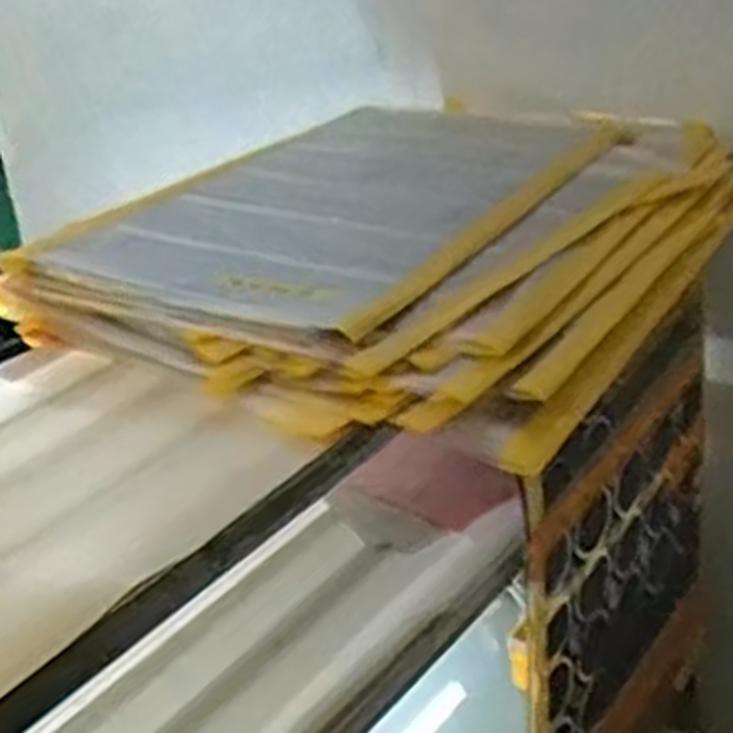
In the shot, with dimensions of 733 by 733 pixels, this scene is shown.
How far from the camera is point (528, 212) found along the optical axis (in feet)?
3.201

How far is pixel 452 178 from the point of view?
104.9 centimetres

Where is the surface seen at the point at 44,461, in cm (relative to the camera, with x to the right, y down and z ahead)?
(-19.9, 5.9, 76.2)

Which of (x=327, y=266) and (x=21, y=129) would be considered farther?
(x=21, y=129)

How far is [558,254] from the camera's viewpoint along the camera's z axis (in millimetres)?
924

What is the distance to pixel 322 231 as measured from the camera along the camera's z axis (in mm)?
974

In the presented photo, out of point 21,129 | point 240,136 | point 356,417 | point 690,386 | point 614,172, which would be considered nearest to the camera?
point 356,417

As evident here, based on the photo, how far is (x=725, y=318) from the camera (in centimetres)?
137.9

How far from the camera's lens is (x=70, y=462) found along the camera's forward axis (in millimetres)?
754

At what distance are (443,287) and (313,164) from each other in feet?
0.948

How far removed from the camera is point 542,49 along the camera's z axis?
1325mm

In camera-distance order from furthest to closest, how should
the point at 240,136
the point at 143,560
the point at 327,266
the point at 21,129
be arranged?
the point at 21,129 > the point at 240,136 > the point at 327,266 > the point at 143,560

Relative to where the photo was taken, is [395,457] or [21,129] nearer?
[395,457]

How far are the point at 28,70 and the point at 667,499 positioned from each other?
109.8cm

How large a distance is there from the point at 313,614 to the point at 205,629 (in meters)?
0.083

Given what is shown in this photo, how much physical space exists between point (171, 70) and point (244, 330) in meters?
0.898

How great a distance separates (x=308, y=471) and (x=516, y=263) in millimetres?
275

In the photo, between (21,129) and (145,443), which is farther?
(21,129)

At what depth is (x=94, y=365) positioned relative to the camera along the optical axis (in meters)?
0.864

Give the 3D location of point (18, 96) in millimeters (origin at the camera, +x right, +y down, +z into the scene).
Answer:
(-503, -392, 1770)

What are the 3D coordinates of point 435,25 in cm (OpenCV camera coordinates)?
(7.8, -38.6, 134.0)

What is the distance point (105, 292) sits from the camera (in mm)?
884

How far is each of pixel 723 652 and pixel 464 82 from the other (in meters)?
0.775
